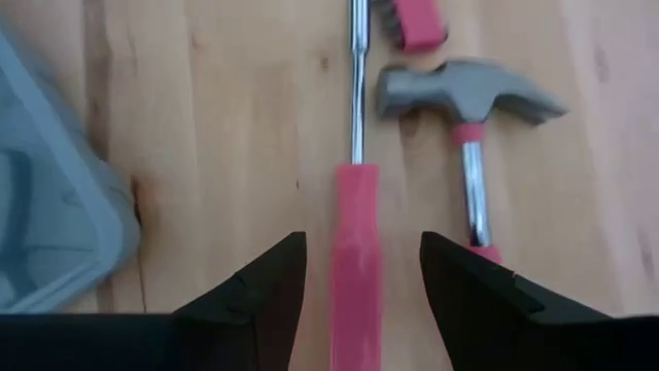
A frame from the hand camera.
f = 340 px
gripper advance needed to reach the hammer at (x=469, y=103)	0.044 m
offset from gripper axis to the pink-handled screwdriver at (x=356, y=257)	Left 0.001 m, then down 0.015 m
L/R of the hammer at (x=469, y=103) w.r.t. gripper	Right
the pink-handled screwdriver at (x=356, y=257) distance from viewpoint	0.129 m
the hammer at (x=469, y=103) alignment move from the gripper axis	Right 0.046 m, then up 0.040 m
